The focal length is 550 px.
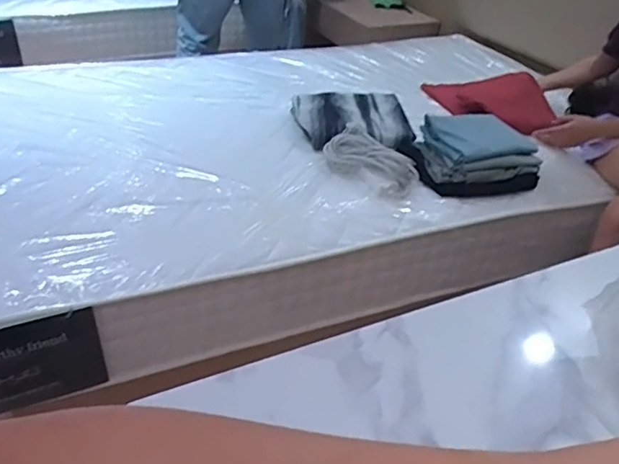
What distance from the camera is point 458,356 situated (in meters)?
0.398

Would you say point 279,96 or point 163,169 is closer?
point 163,169

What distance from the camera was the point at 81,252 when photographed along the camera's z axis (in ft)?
3.494

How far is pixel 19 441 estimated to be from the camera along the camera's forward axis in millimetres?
250

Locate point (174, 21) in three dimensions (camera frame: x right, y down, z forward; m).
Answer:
(-0.575, -0.894, 2.321)

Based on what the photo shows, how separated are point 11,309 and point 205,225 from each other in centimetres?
41.4

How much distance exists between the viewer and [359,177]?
1358 mm

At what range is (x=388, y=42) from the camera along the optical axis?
7.592 ft

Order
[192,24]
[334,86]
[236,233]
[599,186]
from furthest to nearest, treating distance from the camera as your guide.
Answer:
[192,24], [334,86], [599,186], [236,233]

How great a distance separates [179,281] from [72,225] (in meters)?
0.249

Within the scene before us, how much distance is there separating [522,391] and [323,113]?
118.9 cm

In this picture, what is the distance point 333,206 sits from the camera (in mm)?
1300

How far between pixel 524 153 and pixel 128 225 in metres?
0.990

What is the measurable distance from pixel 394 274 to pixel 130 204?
0.629 meters

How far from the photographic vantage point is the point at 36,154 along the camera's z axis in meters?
1.331

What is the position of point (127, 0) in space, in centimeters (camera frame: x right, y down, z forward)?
(-82.0, -104.7, 246.1)

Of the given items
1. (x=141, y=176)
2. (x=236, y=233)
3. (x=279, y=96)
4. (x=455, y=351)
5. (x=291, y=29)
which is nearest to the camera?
(x=455, y=351)

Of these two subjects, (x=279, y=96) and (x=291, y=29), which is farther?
(x=291, y=29)

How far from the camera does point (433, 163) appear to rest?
1.396 metres

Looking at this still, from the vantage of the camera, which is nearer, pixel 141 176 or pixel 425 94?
pixel 141 176

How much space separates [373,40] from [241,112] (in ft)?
3.267

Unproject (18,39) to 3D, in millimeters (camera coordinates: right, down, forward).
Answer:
(-1222, -806, 2264)

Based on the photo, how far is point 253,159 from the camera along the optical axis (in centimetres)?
160.1
